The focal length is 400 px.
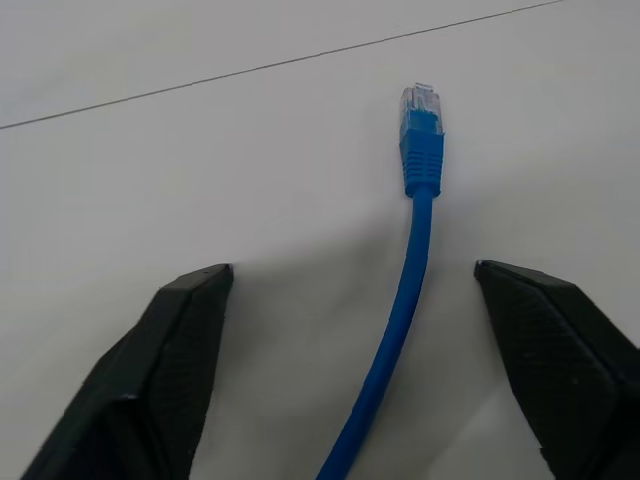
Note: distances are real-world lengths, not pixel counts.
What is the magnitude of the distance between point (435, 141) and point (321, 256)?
4.4 centimetres

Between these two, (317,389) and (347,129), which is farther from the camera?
(347,129)

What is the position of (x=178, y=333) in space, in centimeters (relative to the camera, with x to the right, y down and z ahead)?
(-2.3, 1.6, 6.7)

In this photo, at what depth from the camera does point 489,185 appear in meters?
0.116

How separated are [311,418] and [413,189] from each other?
0.062 metres

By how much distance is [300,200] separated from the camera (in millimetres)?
112

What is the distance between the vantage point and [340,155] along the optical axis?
11.9cm

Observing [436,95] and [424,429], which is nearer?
[424,429]

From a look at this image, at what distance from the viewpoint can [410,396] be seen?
0.295 ft

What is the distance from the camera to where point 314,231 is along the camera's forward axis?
10.8 cm

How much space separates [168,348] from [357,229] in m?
0.061

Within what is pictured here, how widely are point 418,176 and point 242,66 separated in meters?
0.077

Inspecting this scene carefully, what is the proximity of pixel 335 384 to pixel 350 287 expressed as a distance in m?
0.024

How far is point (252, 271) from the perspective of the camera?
10.3 cm

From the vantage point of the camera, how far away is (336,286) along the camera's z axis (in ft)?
0.332

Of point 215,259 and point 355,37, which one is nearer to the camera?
point 215,259

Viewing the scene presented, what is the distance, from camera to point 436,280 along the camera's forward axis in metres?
0.103

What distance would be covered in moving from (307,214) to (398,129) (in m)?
0.042

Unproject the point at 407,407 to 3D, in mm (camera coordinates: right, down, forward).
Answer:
(21, 38, 89)

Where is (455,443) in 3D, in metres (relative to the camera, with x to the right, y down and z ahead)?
(0.031, 0.045, 0.086)

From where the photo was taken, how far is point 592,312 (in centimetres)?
6.7
